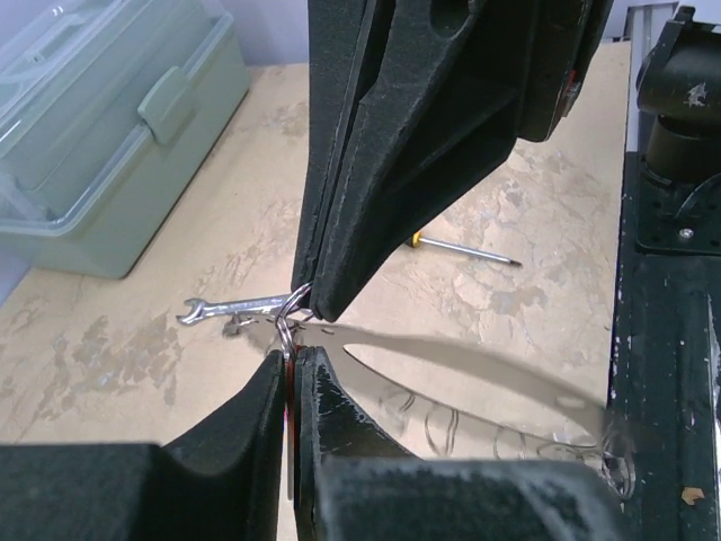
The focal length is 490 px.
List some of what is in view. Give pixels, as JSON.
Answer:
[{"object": "red tag", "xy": [291, 389]}]

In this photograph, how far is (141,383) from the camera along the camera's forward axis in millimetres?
476

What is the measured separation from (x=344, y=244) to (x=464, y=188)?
0.048m

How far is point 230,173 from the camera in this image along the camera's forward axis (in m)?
0.654

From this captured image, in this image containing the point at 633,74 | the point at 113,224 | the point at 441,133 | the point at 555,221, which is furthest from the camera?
the point at 633,74

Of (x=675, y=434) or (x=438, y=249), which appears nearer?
(x=675, y=434)

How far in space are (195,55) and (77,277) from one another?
0.333m

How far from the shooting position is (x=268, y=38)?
83.2cm

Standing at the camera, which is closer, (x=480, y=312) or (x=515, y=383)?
(x=515, y=383)

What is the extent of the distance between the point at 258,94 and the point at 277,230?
1.025 feet

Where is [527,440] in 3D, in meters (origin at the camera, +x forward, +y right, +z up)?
(0.366, 0.123, -0.126)

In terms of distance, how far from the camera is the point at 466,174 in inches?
5.82

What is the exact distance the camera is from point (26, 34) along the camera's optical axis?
0.570 meters

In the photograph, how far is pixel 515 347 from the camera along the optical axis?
412mm

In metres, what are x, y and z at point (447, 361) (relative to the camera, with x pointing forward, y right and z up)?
(0.418, 0.073, -0.077)

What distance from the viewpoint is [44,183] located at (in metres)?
0.469

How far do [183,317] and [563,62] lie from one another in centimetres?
47.0

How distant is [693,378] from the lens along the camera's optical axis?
0.363 metres
